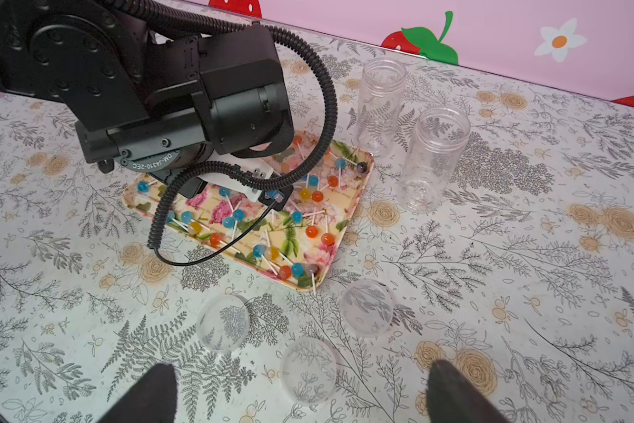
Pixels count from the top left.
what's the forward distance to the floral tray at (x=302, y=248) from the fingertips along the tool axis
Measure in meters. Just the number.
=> 0.261
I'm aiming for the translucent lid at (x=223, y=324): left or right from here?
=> left
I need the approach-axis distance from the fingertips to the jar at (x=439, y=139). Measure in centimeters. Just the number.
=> 27.3
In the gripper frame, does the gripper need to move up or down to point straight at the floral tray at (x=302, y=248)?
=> down
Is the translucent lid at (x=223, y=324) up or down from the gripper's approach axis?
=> down
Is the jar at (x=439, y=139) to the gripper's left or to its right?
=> right
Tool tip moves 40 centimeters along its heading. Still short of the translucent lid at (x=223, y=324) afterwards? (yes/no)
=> no
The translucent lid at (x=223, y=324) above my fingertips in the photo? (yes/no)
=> yes
